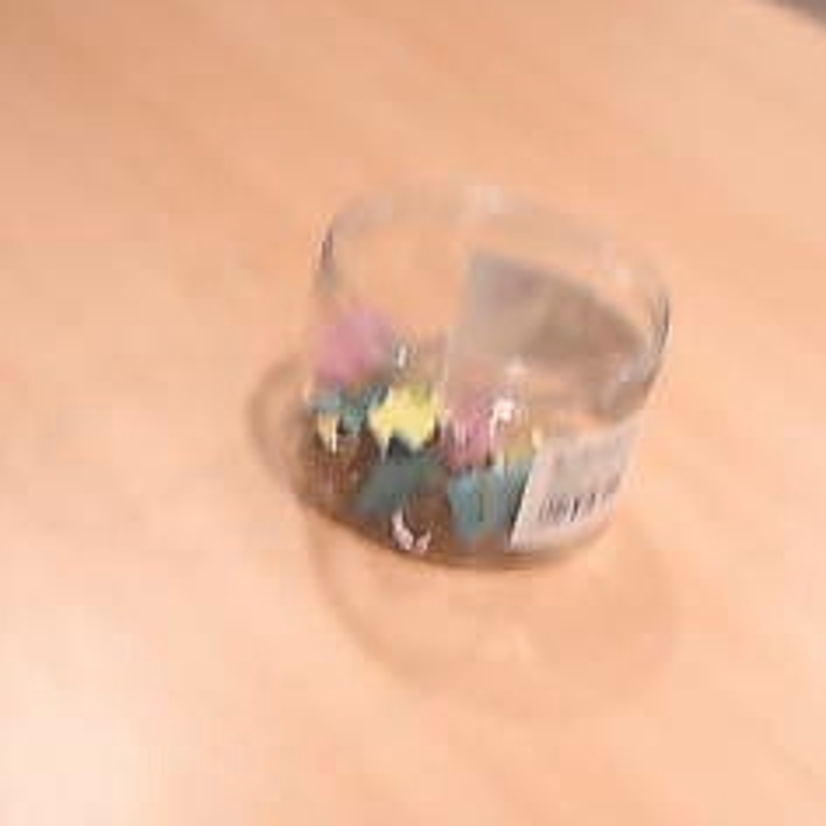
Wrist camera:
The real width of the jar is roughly 9.2 centimetres.
